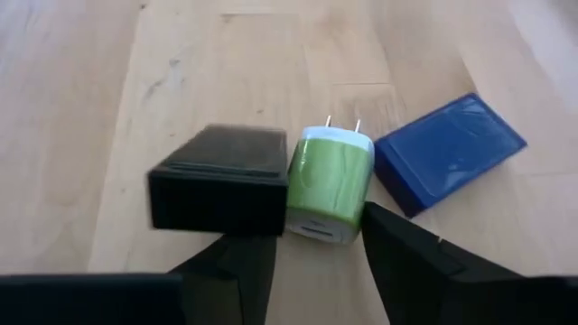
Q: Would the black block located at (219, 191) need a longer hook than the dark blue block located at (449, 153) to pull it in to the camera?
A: no
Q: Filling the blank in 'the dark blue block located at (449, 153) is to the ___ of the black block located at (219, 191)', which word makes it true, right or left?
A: right
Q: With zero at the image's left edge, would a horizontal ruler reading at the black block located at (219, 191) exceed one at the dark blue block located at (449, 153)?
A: no
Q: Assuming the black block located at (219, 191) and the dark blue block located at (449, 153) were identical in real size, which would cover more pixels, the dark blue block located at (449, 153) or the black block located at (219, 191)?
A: the black block
